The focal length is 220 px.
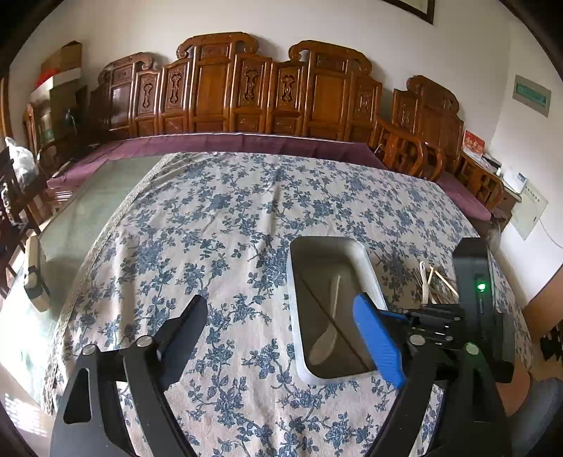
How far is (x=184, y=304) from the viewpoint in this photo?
27.9 centimetres

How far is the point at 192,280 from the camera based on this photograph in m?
0.311

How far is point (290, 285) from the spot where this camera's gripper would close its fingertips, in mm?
151

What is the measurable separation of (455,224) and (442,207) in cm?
8.9

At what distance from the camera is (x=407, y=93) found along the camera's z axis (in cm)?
102.0

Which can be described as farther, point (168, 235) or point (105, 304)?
point (168, 235)

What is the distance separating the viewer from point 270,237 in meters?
0.396

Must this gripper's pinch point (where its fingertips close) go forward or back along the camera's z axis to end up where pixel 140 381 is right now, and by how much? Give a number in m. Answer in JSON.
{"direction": "back", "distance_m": 0.080}

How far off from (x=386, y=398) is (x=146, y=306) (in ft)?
1.191

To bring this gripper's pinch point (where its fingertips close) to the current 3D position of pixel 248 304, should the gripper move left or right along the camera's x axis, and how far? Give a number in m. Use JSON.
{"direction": "left", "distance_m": 0.046}

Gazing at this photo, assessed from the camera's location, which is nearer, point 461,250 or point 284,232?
point 461,250

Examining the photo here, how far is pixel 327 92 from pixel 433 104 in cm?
81.1

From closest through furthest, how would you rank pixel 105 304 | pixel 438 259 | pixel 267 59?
pixel 105 304, pixel 438 259, pixel 267 59

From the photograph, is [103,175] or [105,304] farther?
[103,175]

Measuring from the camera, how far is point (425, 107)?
104.8 cm

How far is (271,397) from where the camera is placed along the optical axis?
0.206 meters

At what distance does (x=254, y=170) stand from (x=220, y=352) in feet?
1.559

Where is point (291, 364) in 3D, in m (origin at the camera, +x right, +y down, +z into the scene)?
(0.013, 0.157, 0.239)

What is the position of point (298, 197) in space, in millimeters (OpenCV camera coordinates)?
(40, -100, 503)

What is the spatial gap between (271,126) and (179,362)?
131.6 centimetres

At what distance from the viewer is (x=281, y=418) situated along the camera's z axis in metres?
0.187

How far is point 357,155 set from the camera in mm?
1050

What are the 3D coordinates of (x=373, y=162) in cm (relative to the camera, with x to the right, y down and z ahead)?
(48.7, -40.6, 101.6)

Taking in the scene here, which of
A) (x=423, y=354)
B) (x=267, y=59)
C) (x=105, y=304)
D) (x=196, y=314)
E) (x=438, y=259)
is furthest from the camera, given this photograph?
(x=267, y=59)

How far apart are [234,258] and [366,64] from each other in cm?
138.8

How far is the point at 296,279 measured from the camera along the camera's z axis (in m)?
0.332

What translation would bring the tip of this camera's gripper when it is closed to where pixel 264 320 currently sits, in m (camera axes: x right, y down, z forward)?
(-0.022, 0.076, 0.151)
